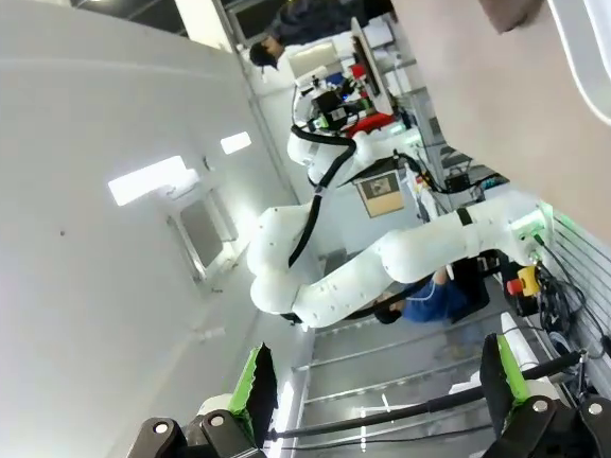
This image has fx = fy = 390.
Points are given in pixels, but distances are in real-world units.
| straight-line distance the spot at <234, 150> to the spot at <437, 157> | 299 cm |
| the spot at <161, 306> depth from viewpoint | 242 cm |
| the spot at <464, 436> to the spot at <525, 108> dist | 333 cm |
| shallower of the spot at <474, 172> and the spot at <525, 108> | The spot at <525, 108> |
| the spot at <577, 137> to the spot at <474, 172> dist | 207 cm |
| camera depth of the spot at <234, 150> | 462 cm |
| farther from viewpoint the spot at <437, 157> vs the spot at <464, 436> | The spot at <464, 436> |
| the spot at <577, 137> range from camera | 30 cm |
